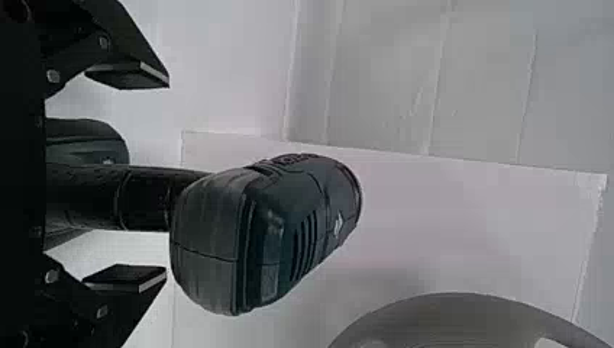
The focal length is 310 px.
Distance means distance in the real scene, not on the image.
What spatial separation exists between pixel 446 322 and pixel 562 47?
907 mm

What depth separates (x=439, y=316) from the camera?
0.746 ft

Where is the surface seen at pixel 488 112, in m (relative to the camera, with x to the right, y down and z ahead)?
(0.484, -0.169, 0.823)

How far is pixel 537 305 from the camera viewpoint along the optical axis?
29.5cm

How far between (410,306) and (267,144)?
193 millimetres

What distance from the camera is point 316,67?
0.856 meters

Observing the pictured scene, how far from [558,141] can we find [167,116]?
0.947m

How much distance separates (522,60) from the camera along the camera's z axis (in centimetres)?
80.5

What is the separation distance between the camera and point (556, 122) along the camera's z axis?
0.809 m

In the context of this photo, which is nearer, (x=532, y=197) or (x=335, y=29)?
(x=532, y=197)

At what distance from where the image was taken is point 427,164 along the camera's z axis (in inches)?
11.65

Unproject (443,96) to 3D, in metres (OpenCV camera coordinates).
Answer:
(0.367, -0.213, 0.831)

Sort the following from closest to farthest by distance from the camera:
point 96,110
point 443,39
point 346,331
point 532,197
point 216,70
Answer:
point 96,110 → point 346,331 → point 532,197 → point 216,70 → point 443,39

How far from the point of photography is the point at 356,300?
0.316 metres

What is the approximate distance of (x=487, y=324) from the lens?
0.710 feet

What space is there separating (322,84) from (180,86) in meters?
0.594

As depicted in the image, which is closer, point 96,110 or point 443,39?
point 96,110
